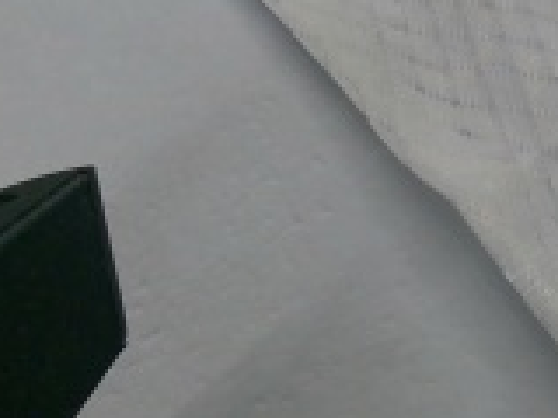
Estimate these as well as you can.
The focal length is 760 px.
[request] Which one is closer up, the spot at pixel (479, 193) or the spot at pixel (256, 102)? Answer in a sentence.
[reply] Of the spot at pixel (479, 193) and the spot at pixel (256, 102), the shallower in depth is the spot at pixel (479, 193).
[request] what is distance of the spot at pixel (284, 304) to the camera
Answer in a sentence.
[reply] The spot at pixel (284, 304) sits 13.4 cm from the camera.
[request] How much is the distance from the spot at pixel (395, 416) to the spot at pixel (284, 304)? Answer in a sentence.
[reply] Measured point to point, the spot at pixel (395, 416) and the spot at pixel (284, 304) are 2.8 cm apart.
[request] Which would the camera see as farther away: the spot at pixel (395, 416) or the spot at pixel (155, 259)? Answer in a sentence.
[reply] For the spot at pixel (395, 416) versus the spot at pixel (155, 259), the deeper object is the spot at pixel (155, 259).
